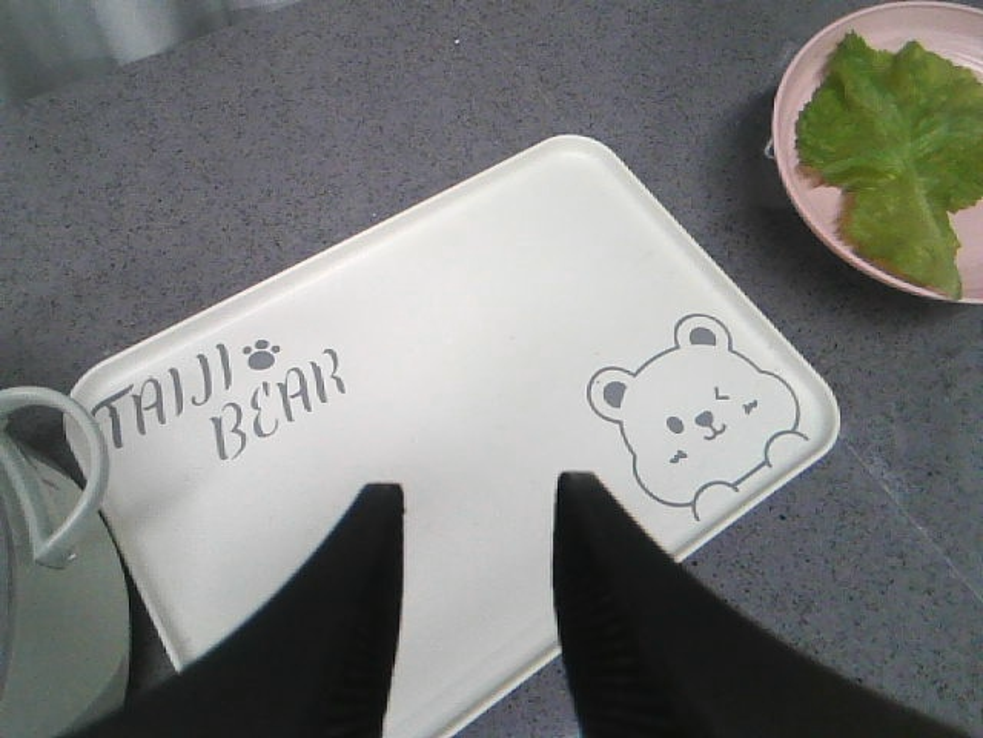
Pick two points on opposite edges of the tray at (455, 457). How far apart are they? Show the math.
Real size ≈ 37.0 cm
Endpoints: (150, 611), (755, 308)
Size in pixels = √((755 - 150)² + (611 - 308)²) = 677 px
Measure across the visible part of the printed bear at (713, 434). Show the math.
Real size ≈ 8.5 cm
Endpoints: (658, 353), (744, 479)
Size in pixels = √((744 - 658)² + (479 - 353)²) = 153 px
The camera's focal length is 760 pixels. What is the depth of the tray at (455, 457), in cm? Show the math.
Distance from the camera = focal length × real size / size in pixels = 760 × 37.0 / 677 = 41.5 cm
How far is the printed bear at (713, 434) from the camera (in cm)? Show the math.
Distance from the camera = focal length × real size / size in pixels = 760 × 8.5 / 153 = 42.2 cm
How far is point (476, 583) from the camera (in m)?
0.39
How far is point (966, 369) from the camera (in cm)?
46.5
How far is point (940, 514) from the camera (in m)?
0.42
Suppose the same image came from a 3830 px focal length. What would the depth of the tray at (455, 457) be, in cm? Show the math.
Distance from the camera = focal length × real size / size in pixels = 3830 × 37.0 / 677 = 209.3 cm
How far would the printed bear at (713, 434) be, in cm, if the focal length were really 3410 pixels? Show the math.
Distance from the camera = focal length × real size / size in pixels = 3410 × 8.5 / 153 = 189.4 cm
